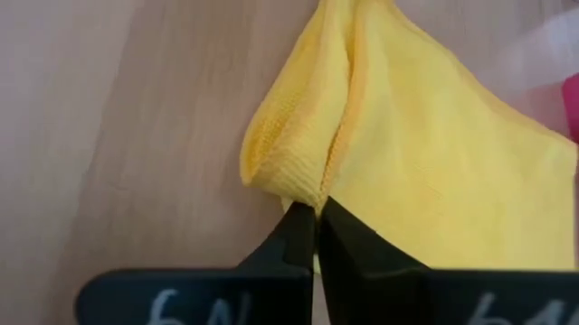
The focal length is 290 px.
- Which object has the greater depth, the yellow towel at x=434, y=171 or the surface at x=359, y=258? Answer in a sentence.
- I'd go with the yellow towel at x=434, y=171.
- What distance is the surface at x=149, y=195 from the camera at (cm)? Answer in a sentence.
- The depth is 10.5 centimeters.
- Estimate the distance that separates the surface at x=443, y=224 and the yellow towel at x=434, y=171. (Unit: cm) Tell me briefly.
- Around 2.7 centimeters.
